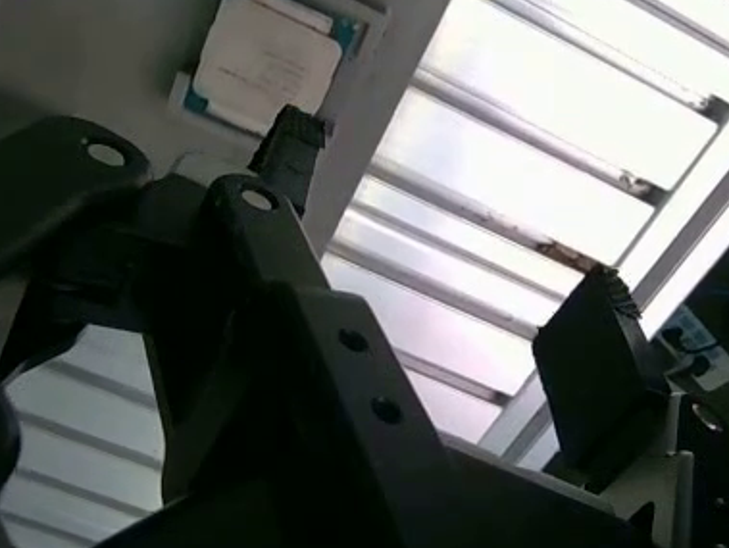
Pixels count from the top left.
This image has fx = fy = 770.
In this picture, how far from the camera is the spot at pixel (72,264)?
Options: 4 in | 7 in
4 in
the depth at the spot at pixel (258,64)?
Options: 21 in | 10 in | 45 in
10 in
distance from camera to the spot at pixel (331,423)?
Options: 3 in | 2 in
3 in
Looking at this photo, would you say the spot at pixel (641,333) is nearer to the camera than the spot at pixel (481,518)?
Options: Yes | No
No
How far is the spot at pixel (449,366) from where the picture was taken?
Options: 6 in | 14 in | 1 in | 3 in
14 in
distance camera the spot at pixel (243,75)
Options: 22 in | 10 in
10 in
